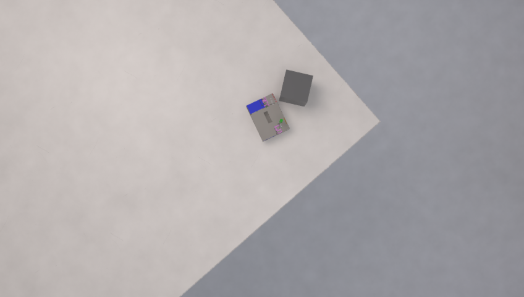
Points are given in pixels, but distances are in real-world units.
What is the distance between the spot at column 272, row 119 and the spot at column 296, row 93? approx. 7.2 centimeters
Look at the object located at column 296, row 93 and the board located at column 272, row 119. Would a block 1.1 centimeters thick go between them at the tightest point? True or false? false
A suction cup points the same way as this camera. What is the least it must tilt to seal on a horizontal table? approx. 2°
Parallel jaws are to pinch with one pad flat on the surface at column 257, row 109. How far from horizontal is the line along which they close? approx. 90°
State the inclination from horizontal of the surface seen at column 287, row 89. approx. 0°
